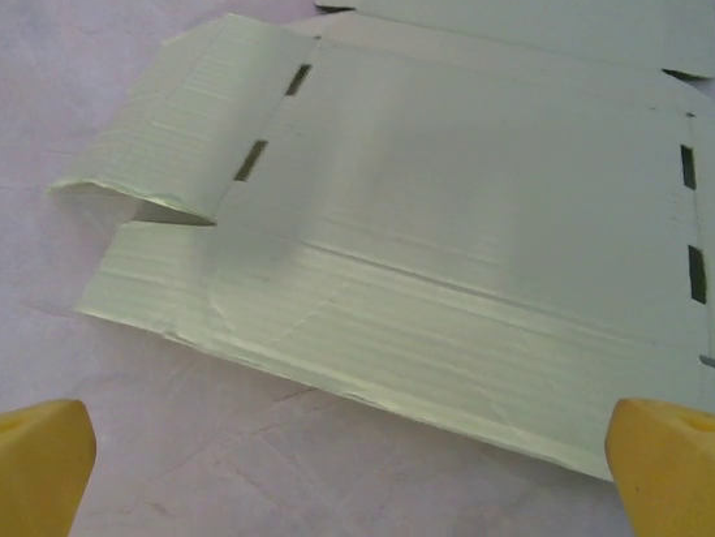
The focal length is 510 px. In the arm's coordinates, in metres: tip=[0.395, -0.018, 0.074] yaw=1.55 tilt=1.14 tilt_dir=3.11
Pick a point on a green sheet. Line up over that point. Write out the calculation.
Green sheet: pixel (457, 222)
Spot straight below the gripper: (341, 501)
Gap right in the picture ~ 0.035 m
Gap up in the picture ~ 0.076 m
Picture right, in the arm's axes = (cos(yaw), sin(yaw)) = (cos(1.55), sin(1.55)) = (0.021, 1.000)
Picture up, in the arm's axes = (-sin(yaw), cos(yaw)) = (-1.000, 0.021)
Move = gap right * picture right + gap up * picture up = 0.035 * (0.021, 1.000) + 0.076 * (-1.000, 0.021) = (-0.075, 0.037) m
New position = tip + move = (0.395, -0.018) + (-0.075, 0.037) = (0.320, 0.019) m
Length of the move = sqrt((-0.075)**2 + 0.037**2) = 0.084 m
Already lined up (within 0.02 m)? 0.084 >= 0.02, so no
